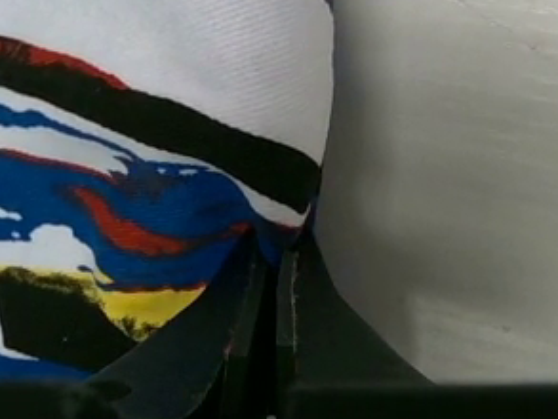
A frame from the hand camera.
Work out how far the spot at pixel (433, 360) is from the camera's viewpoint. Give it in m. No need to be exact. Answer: 0.17 m
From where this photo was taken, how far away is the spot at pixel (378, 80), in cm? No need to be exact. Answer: 15 cm
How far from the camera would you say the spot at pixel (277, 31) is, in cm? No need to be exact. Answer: 14 cm
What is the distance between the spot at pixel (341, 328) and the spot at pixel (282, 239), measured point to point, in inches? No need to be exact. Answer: 2 in
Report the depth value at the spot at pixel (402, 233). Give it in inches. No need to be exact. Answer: 6 in
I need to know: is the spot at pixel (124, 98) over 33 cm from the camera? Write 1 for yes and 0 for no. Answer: 0
